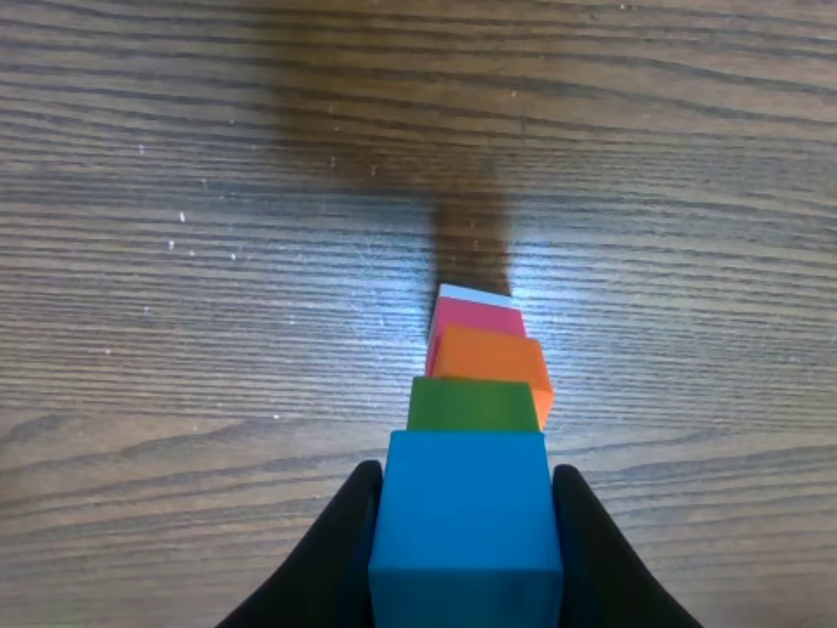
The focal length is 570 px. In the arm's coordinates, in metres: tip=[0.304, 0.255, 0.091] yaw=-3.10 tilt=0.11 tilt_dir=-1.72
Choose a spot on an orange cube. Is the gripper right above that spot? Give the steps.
Orange cube: pixel (483, 354)
Spot straight below the gripper: (464, 495)
Offset right in the image ≈ 0.005 m
Offset up in the image ≈ 0.006 m
Image right, in the arm's axes = (cos(yaw), sin(yaw)) = (cos(-3.10), sin(-3.10)) = (-0.999, -0.042)
Image up, in the arm's axes = (-sin(yaw), cos(yaw)) = (0.042, -0.999)
Move = offset right × image right + offset up × image up = 0.005 × (-0.999, -0.042) + 0.006 × (0.042, -0.999) = (-0.005, -0.006) m
Target = tip + move = (0.304, 0.255) + (-0.005, -0.006) = (0.299, 0.249) m
Distance to move = √((-0.005)² + (-0.006)²) = 0.008 m
Lined up (within 0.02 m)? 0.008 < 0.02, so yes
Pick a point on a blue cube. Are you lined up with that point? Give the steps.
Blue cube: pixel (468, 559)
Spot straight below the gripper: (464, 495)
Offset right in the image ≈ 0.000 m
Offset up in the image ≈ 0.007 m, after correcting for the viewing angle (in raw pixels, the point is below the landing spot)
Image right, in the arm's axes = (cos(yaw), sin(yaw)) = (cos(-3.10), sin(-3.10)) = (-0.999, -0.042)
Image up, in the arm's axes = (-sin(yaw), cos(yaw)) = (0.042, -0.999)
Move = offset right × image right + offset up × image up = 0.000 × (-0.999, -0.042) + 0.007 × (0.042, -0.999) = (0.000, -0.007) m
Target = tip + move = (0.304, 0.255) + (0.000, -0.007) = (0.304, 0.248) m
Distance to move = √(0.000² + (-0.007)²) = 0.007 m
Lined up (within 0.02 m)? 0.007 < 0.02, so yes
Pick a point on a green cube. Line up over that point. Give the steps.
Green cube: pixel (455, 403)
Spot straight below the gripper: (464, 495)
Offset right in the image ≈ -0.002 m
Offset up in the image ≈ 0.009 m
Image right, in the arm's axes = (cos(yaw), sin(yaw)) = (cos(-3.10), sin(-3.10)) = (-0.999, -0.042)
Image up, in the arm's axes = (-sin(yaw), cos(yaw)) = (0.042, -0.999)
Move = offset right × image right + offset up × image up = -0.002 × (-0.999, -0.042) + 0.009 × (0.042, -0.999) = (0.002, -0.009) m
Target = tip + move = (0.304, 0.255) + (0.002, -0.009) = (0.306, 0.246) m
Distance to move = √(0.002² + (-0.009)²) = 0.009 m
Lined up before the move (within 0.02 m)? 0.009 < 0.02, so yes
